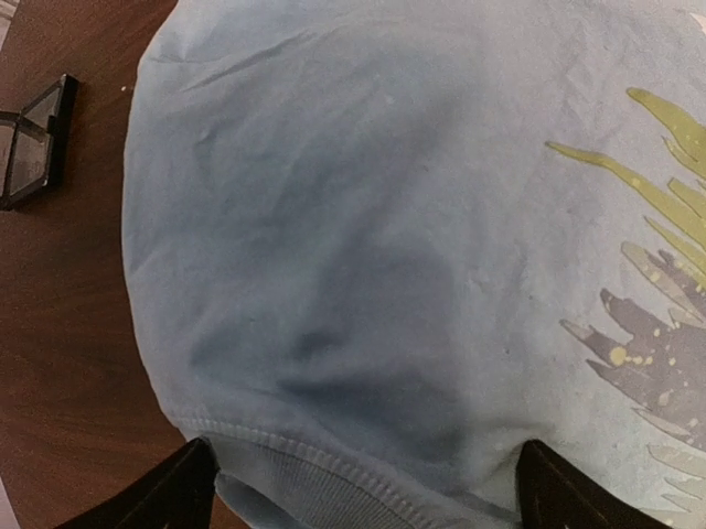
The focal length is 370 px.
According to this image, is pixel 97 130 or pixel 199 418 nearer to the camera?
pixel 199 418

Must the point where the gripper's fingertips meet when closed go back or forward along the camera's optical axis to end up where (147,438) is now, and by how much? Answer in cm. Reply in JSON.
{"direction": "forward", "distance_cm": 4.0}

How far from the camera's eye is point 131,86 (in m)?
0.14

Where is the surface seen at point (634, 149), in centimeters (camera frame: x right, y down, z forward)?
(7.5, -3.5, 7.9)

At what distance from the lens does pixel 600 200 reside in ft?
0.27

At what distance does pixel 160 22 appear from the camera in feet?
0.46

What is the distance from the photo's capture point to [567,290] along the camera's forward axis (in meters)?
0.08

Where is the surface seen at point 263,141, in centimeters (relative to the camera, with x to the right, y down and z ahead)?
(-3.0, -4.0, 10.4)

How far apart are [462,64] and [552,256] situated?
0.191 feet

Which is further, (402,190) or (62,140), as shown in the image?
(62,140)

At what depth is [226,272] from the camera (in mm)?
105

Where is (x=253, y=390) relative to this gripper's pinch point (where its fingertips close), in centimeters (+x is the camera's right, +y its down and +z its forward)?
(-3.1, -2.1, 0.4)

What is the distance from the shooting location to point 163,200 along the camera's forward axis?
0.369ft

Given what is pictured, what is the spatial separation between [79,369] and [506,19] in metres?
0.23

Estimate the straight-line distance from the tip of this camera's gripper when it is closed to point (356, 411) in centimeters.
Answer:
1.7

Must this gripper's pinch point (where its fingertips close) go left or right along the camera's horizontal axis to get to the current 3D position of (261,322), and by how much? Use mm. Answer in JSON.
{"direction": "left", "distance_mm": 29}

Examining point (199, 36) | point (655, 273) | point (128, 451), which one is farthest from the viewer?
point (128, 451)

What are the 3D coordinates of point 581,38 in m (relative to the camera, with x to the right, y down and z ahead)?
(0.065, -0.070, 0.081)

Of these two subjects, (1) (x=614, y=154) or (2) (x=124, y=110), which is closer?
(1) (x=614, y=154)

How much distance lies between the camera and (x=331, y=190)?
0.10 m

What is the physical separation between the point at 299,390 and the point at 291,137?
0.235 feet

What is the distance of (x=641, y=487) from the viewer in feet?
0.26

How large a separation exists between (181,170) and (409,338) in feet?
0.30

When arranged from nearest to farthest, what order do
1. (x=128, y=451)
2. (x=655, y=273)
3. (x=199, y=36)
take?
1. (x=655, y=273)
2. (x=199, y=36)
3. (x=128, y=451)

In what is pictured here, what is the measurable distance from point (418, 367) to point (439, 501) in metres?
0.04

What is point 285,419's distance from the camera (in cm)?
9.0

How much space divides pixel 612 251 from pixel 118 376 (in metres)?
0.19
